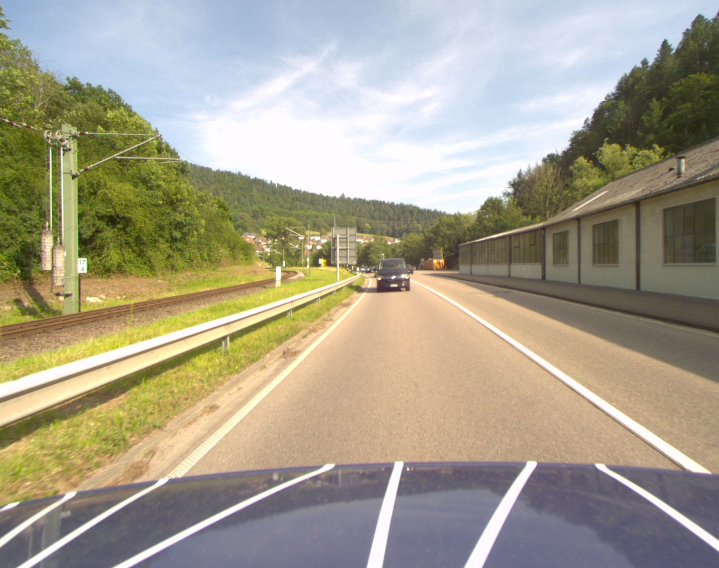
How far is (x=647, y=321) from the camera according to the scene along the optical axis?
8.91 meters

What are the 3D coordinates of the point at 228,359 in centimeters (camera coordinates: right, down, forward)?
(-209, 122, 680)

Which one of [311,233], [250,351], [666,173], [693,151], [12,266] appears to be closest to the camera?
[250,351]

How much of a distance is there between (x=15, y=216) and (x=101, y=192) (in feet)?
15.3

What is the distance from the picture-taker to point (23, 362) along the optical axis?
8835 mm

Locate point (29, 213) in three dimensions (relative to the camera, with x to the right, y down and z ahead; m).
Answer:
(-17.86, -3.93, 23.56)

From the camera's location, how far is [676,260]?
12.8 metres

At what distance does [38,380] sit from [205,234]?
152 feet

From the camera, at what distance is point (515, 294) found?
1806 centimetres

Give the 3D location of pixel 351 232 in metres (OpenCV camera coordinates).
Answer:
(-0.44, -4.64, 35.38)

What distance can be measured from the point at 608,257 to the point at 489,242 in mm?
18614

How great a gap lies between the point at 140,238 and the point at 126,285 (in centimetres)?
446

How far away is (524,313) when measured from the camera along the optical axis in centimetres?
1178

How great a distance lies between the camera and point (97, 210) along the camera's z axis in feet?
85.9

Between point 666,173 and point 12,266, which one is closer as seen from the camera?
point 666,173

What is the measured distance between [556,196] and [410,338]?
171 feet

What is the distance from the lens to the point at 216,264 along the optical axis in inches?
2085

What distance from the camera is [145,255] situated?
35329 mm

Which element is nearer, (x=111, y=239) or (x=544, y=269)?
(x=544, y=269)

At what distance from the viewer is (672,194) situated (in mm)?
11999

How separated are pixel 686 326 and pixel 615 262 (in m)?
9.85

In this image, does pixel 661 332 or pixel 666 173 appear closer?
pixel 661 332

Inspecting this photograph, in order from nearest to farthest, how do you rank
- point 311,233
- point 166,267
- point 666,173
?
point 666,173, point 166,267, point 311,233
